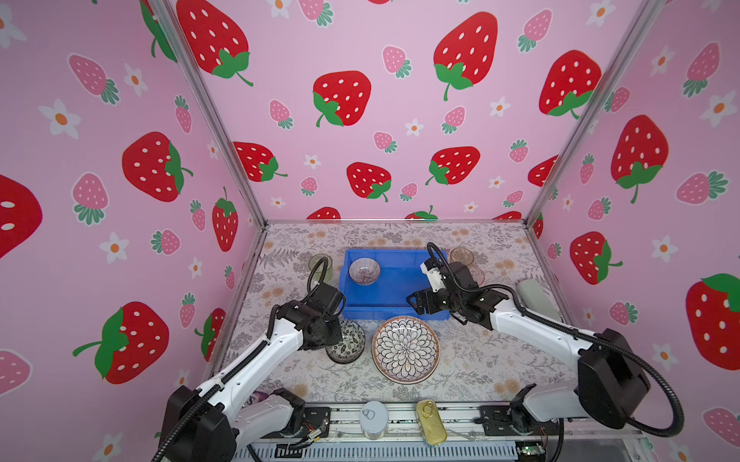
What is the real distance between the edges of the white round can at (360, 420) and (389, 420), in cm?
7.2
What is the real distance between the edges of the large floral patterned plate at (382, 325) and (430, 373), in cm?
19.7
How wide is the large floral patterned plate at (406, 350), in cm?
20.9
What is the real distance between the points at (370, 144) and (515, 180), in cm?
59.3
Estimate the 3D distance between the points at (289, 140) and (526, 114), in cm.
79.9
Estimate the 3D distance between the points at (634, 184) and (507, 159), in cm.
39.4
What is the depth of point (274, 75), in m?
0.827
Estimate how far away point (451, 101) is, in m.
0.896
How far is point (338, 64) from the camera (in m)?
0.812
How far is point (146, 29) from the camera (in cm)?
67.0
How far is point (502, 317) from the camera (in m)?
0.574
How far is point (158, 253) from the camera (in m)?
0.701
